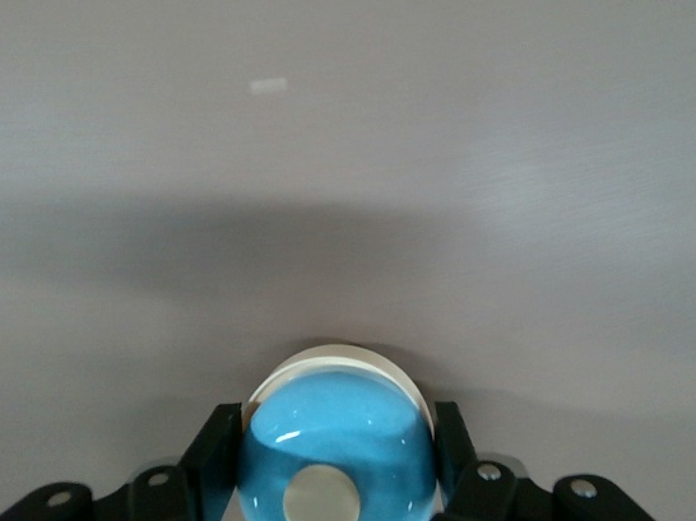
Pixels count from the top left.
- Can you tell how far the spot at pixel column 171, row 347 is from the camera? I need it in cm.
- About 18.1cm
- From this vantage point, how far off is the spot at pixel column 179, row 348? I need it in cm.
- About 18.0cm
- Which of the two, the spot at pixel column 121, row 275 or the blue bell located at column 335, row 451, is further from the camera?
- The spot at pixel column 121, row 275
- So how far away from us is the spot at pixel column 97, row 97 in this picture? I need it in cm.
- About 17.5cm
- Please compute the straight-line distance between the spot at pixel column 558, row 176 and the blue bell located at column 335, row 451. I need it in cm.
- About 11.4cm
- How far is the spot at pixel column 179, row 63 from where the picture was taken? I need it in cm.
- About 17.2cm
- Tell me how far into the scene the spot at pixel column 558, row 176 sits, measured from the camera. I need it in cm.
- About 16.5cm
